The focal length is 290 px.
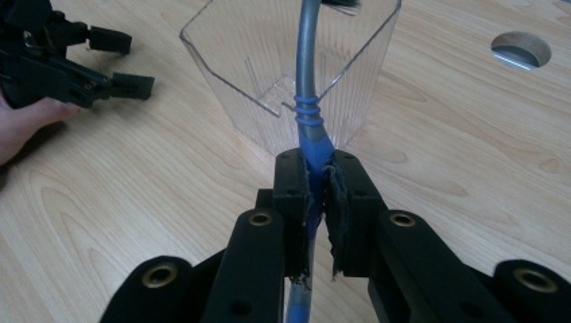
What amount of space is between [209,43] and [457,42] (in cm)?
24.4

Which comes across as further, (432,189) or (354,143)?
(354,143)

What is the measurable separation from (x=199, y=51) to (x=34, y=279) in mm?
226

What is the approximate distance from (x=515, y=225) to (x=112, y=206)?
321 millimetres

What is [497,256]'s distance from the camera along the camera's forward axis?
0.664 ft

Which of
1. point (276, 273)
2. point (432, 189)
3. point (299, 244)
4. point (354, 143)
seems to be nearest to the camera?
point (276, 273)

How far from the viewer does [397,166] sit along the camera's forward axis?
241 millimetres

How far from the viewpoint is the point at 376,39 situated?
0.160m

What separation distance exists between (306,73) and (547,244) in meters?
0.226

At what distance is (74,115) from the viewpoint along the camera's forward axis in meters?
0.312

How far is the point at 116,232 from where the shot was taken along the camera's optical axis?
24.4cm

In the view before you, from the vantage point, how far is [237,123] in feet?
0.837

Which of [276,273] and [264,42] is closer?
[276,273]

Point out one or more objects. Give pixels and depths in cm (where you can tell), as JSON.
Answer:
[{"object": "toothbrush", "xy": [306, 81], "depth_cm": 8.9}, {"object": "clear cup", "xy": [256, 61]}]

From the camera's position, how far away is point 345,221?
0.079m

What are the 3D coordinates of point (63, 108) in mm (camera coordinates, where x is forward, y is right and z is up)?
(273, -208, 50)

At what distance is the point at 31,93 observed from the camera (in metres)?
0.261

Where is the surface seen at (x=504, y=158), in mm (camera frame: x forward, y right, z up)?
(233, 176, 2)
